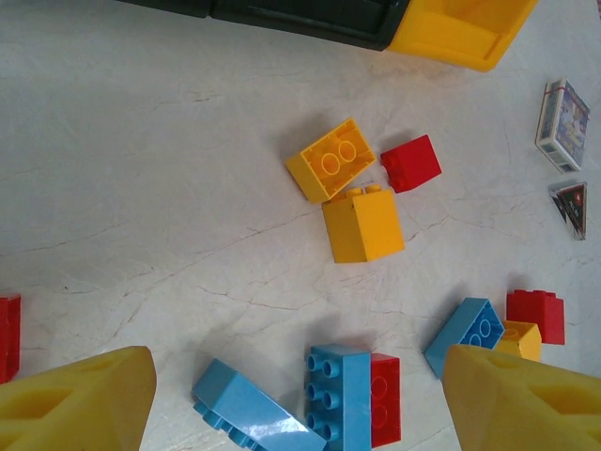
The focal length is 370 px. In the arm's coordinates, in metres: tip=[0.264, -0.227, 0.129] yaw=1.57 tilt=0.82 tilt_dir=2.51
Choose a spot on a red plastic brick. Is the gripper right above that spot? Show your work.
Red plastic brick: at (385, 365)
Spot straight below the gripper: (181, 331)
Offset right in the picture ~ 0.116 m
Offset up in the picture ~ -0.025 m
Picture right, in the arm's axes = (cos(yaw), sin(yaw)) = (cos(1.57), sin(1.57)) = (0.001, 1.000)
Picture up, in the arm's axes = (-sin(yaw), cos(yaw)) = (-1.000, 0.001)
Move = offset right * picture right + offset up * picture up = 0.116 * (0.001, 1.000) + (-0.025) * (-1.000, 0.001) = (0.025, 0.116) m
Goal = tip + move = (0.264, -0.227) + (0.025, 0.116) = (0.289, -0.111) m
Distance to move = sqrt(0.025**2 + 0.116**2) = 0.119 m
Lined up (within 0.02 m)? 0.119 >= 0.02, so no
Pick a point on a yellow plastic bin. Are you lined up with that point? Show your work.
Yellow plastic bin: at (468, 33)
Spot straight below the gripper: (181, 331)
Offset right in the picture ~ 0.183 m
Offset up in the picture ~ 0.203 m
Picture right, in the arm's axes = (cos(yaw), sin(yaw)) = (cos(1.57), sin(1.57)) = (0.001, 1.000)
Picture up, in the arm's axes = (-sin(yaw), cos(yaw)) = (-1.000, 0.001)
Move = offset right * picture right + offset up * picture up = 0.183 * (0.001, 1.000) + 0.203 * (-1.000, 0.001) = (-0.203, 0.183) m
Goal = tip + move = (0.264, -0.227) + (-0.203, 0.183) = (0.061, -0.044) m
Distance to move = sqrt((-0.203)**2 + 0.183**2) = 0.273 m
Lined up (within 0.02 m)? 0.273 >= 0.02, so no
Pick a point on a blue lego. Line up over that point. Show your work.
Blue lego: at (339, 387)
Spot straight below the gripper: (181, 331)
Offset right in the picture ~ 0.076 m
Offset up in the picture ~ -0.031 m
Picture right, in the arm's axes = (cos(yaw), sin(yaw)) = (cos(1.57), sin(1.57)) = (0.001, 1.000)
Picture up, in the arm's axes = (-sin(yaw), cos(yaw)) = (-1.000, 0.001)
Move = offset right * picture right + offset up * picture up = 0.076 * (0.001, 1.000) + (-0.031) * (-1.000, 0.001) = (0.031, 0.076) m
Goal = tip + move = (0.264, -0.227) + (0.031, 0.076) = (0.295, -0.151) m
Distance to move = sqrt(0.031**2 + 0.076**2) = 0.082 m
Lined up before the move (within 0.02 m)? 0.082 >= 0.02, so no
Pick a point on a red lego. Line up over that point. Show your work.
Red lego: at (411, 164)
Spot straight below the gripper: (181, 331)
Offset right in the picture ~ 0.150 m
Offset up in the picture ~ 0.107 m
Picture right, in the arm's axes = (cos(yaw), sin(yaw)) = (cos(1.57), sin(1.57)) = (0.001, 1.000)
Picture up, in the arm's axes = (-sin(yaw), cos(yaw)) = (-1.000, 0.001)
Move = offset right * picture right + offset up * picture up = 0.150 * (0.001, 1.000) + 0.107 * (-1.000, 0.001) = (-0.107, 0.150) m
Goal = tip + move = (0.264, -0.227) + (-0.107, 0.150) = (0.157, -0.077) m
Distance to move = sqrt((-0.107)**2 + 0.150**2) = 0.184 m
Lined up before the move (within 0.02 m)? 0.184 >= 0.02, so no
